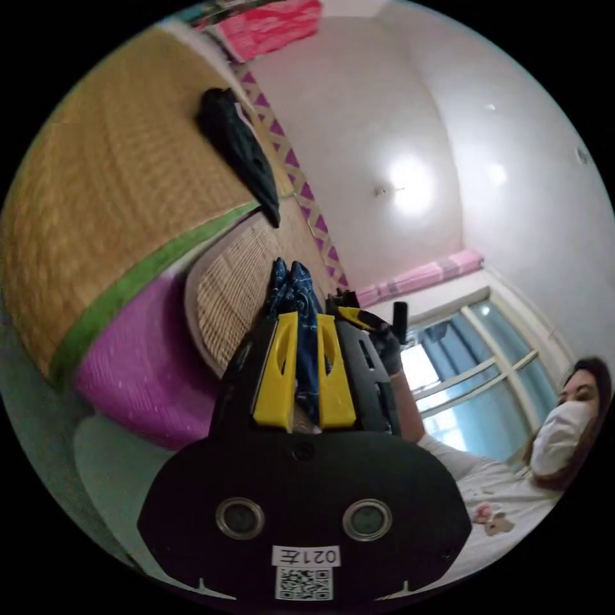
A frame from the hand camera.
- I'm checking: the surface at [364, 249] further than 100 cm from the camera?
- yes
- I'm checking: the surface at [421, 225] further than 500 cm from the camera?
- no
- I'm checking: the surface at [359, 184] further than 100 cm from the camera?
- yes
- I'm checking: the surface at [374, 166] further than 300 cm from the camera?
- no
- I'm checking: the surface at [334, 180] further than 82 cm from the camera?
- yes
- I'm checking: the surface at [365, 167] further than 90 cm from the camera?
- yes
